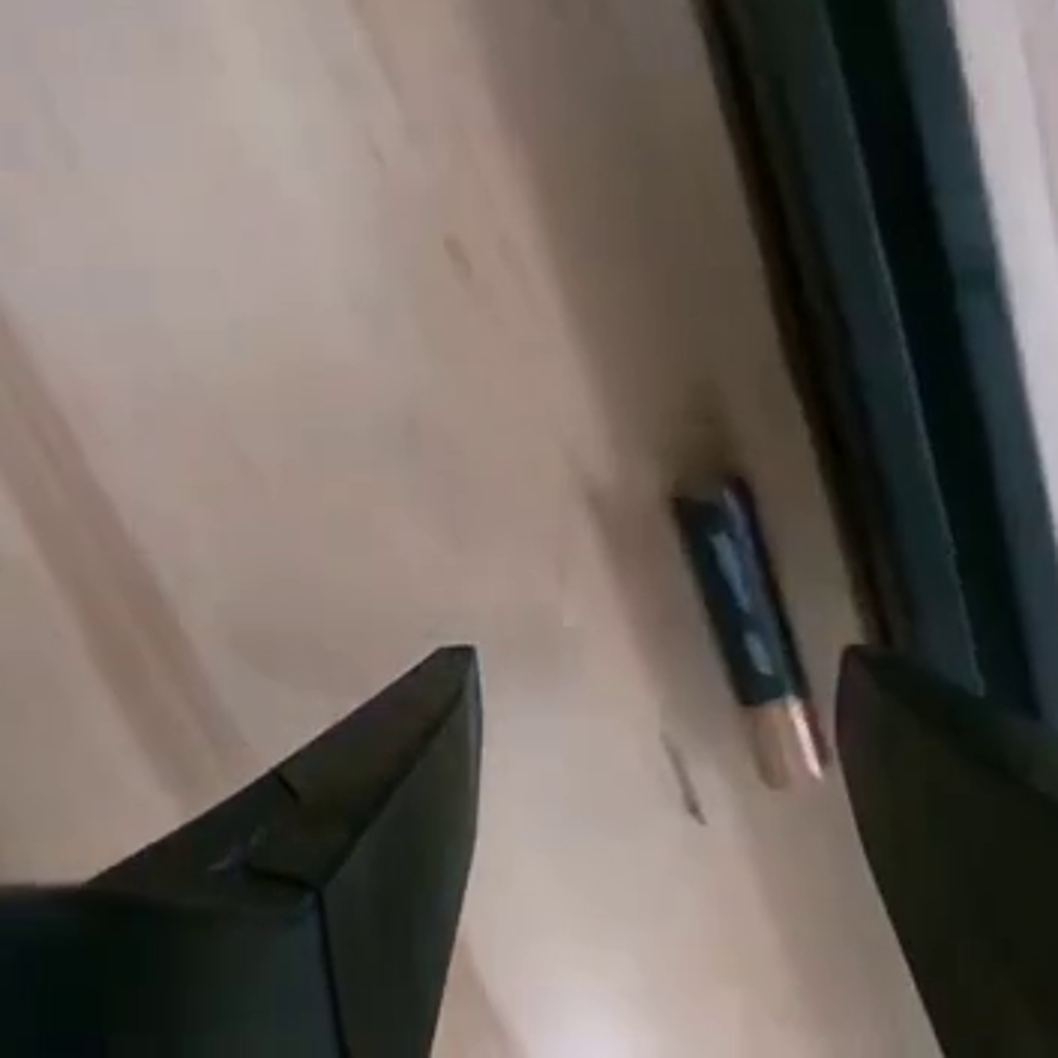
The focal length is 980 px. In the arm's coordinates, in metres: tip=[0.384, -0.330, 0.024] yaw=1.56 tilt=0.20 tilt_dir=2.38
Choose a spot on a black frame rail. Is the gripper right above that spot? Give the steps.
Black frame rail: pixel (864, 463)
Going straight down, the gripper lands at: (642, 636)
Offset right in the image ~ 0.025 m
Offset up in the image ~ 0.024 m
Image right, in the arm's axes = (cos(yaw), sin(yaw)) = (cos(1.56), sin(1.56)) = (0.011, 1.000)
Image up, in the arm's axes = (-sin(yaw), cos(yaw)) = (-1.000, 0.011)
Move = offset right * image right + offset up * image up = 0.025 * (0.011, 1.000) + 0.024 * (-1.000, 0.011) = (-0.024, 0.025) m
Goal = tip + move = (0.384, -0.330) + (-0.024, 0.025) = (0.360, -0.305) m
Distance to move = sqrt((-0.024)**2 + 0.025**2) = 0.035 m
Lined up (within 0.02 m)? 0.035 >= 0.02, so no
